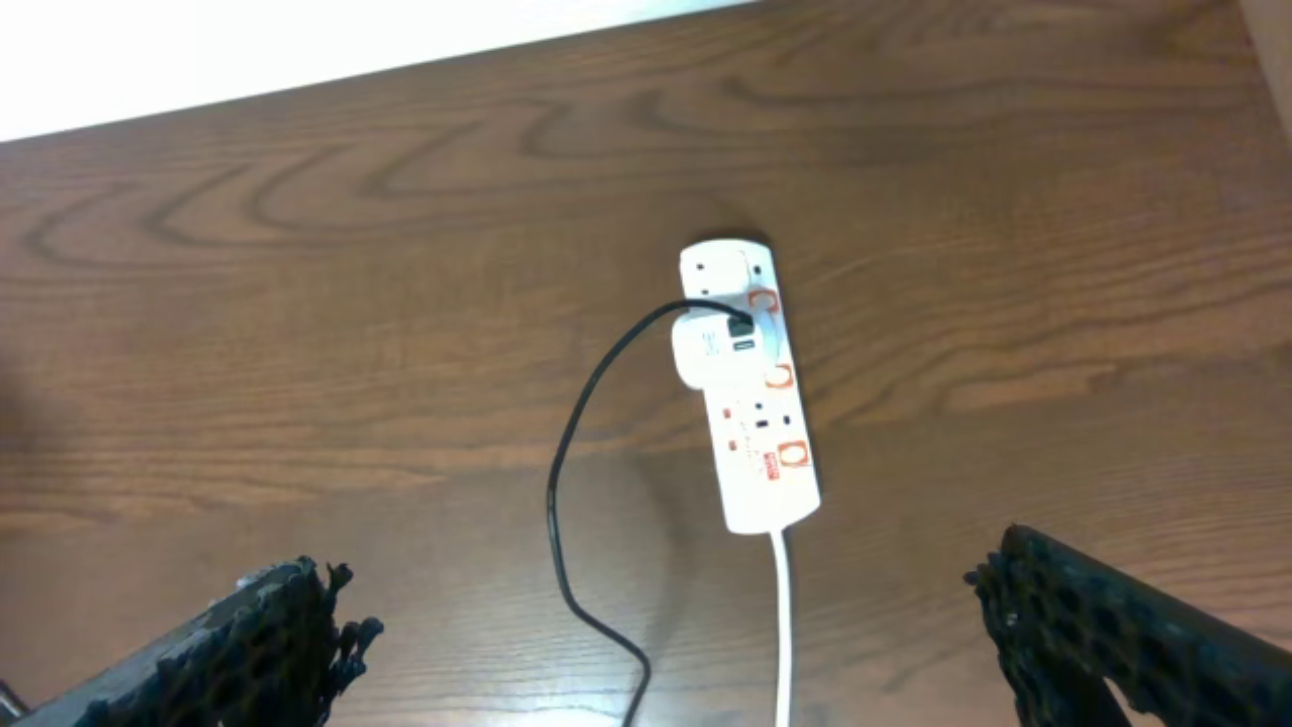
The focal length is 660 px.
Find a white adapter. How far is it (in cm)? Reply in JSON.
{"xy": [733, 356], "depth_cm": 42.8}
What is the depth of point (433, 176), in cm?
53.9
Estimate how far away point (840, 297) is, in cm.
48.9
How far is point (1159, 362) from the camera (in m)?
0.459
